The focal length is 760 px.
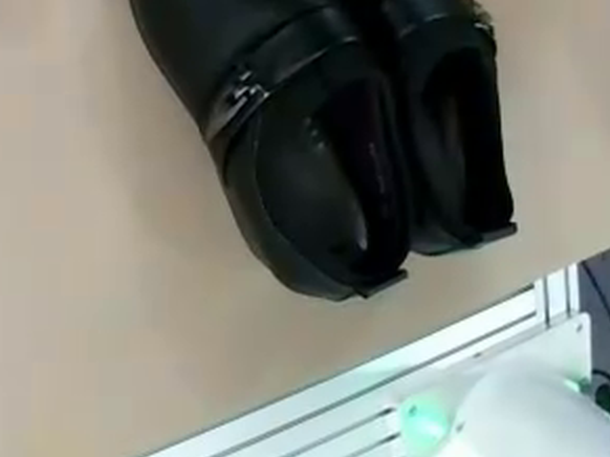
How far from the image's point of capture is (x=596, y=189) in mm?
551

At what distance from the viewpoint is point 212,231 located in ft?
1.388

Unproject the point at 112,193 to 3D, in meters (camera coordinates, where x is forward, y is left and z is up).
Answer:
(0.393, 0.101, 0.019)

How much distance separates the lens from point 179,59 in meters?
0.364

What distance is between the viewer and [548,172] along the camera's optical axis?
20.69 inches

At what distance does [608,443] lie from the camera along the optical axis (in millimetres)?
587

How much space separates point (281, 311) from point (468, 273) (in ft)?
0.457

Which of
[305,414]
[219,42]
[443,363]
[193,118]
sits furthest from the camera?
[443,363]

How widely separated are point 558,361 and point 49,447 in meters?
0.530

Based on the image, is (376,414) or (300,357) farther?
(376,414)

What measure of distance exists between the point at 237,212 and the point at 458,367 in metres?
0.392

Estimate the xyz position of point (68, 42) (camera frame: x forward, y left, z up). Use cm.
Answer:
(36.8, 11.9, 9.6)

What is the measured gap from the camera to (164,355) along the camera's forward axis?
1.393ft

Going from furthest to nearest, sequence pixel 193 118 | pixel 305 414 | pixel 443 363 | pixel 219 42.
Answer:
1. pixel 443 363
2. pixel 305 414
3. pixel 193 118
4. pixel 219 42

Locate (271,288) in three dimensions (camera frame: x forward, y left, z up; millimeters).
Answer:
(447, 20, -35)

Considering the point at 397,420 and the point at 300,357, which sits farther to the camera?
the point at 397,420

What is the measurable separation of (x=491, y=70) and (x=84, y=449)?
1.009 ft

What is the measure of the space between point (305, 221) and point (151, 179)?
9.4cm

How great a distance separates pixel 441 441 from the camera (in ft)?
2.285

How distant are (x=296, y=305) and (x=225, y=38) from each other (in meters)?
0.178

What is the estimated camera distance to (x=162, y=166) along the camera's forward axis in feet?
1.321

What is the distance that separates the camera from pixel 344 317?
47.4 centimetres

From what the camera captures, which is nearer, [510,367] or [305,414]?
[305,414]
